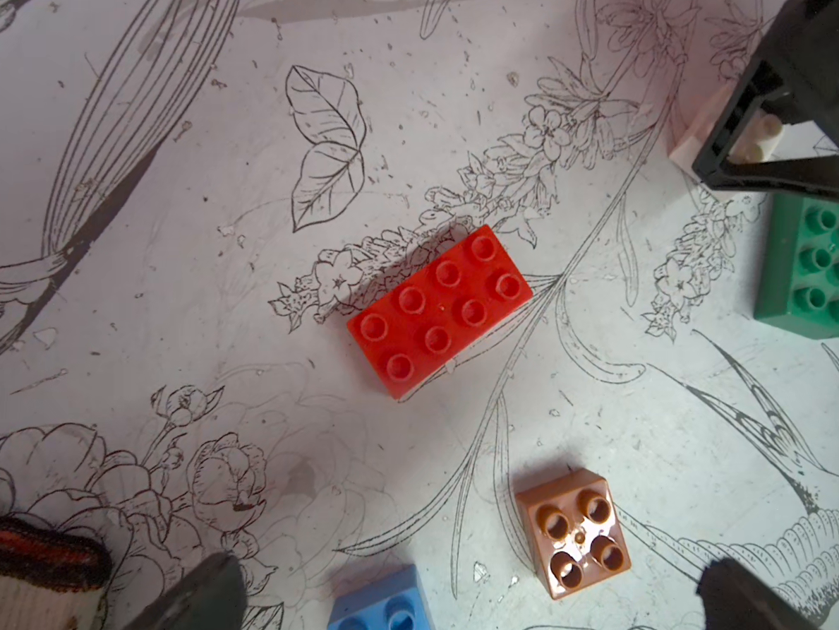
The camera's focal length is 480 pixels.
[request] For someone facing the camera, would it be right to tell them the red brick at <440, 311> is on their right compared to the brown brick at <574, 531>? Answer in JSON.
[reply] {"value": "yes"}
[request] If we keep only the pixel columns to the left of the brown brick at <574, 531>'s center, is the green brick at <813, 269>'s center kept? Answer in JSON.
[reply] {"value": "no"}
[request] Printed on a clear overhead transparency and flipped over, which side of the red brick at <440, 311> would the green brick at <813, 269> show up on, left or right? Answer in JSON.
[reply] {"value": "left"}
